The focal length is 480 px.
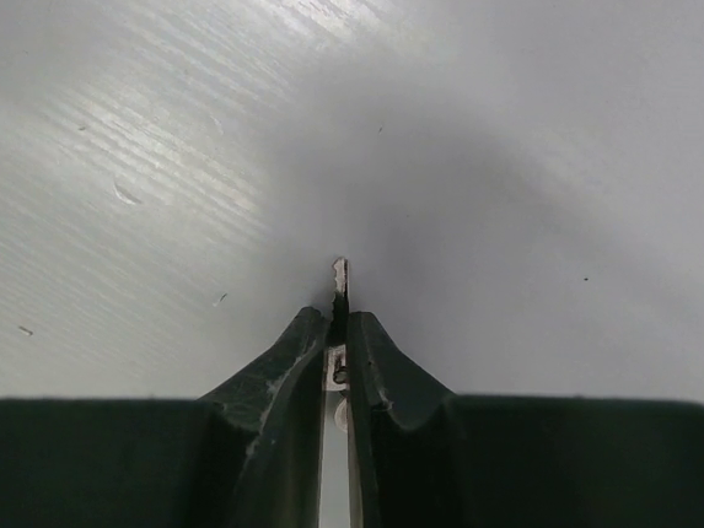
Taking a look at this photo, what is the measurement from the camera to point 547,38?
126 mm

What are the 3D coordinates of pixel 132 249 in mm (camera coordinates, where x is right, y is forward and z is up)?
(-64, 140, 4)

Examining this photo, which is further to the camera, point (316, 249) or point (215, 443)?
point (316, 249)

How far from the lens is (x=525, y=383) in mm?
165

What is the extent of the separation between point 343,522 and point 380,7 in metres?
0.175

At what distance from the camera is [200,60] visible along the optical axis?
0.123m

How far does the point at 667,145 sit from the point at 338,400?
12.7cm

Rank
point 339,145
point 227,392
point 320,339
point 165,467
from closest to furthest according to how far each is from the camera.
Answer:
point 165,467
point 227,392
point 320,339
point 339,145

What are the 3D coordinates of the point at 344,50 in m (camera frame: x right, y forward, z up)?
(-0.002, 0.124, 0.055)

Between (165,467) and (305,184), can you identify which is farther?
(305,184)

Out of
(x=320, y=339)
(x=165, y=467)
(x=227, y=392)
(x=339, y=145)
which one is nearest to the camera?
(x=165, y=467)

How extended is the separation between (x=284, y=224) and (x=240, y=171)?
1.9cm

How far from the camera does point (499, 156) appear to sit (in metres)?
0.137

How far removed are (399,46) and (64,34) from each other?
0.085 metres

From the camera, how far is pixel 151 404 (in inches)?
1.30

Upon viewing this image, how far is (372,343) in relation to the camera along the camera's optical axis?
11.0 centimetres

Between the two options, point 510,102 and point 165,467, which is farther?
point 510,102

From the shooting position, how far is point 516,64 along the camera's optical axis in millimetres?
128

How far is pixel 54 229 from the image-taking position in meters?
0.136

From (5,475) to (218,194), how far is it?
0.112 metres

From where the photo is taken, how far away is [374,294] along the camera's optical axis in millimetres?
149

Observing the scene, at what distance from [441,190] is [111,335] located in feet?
0.363

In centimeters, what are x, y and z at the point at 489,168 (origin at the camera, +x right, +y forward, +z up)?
(3.9, 13.8, 2.7)
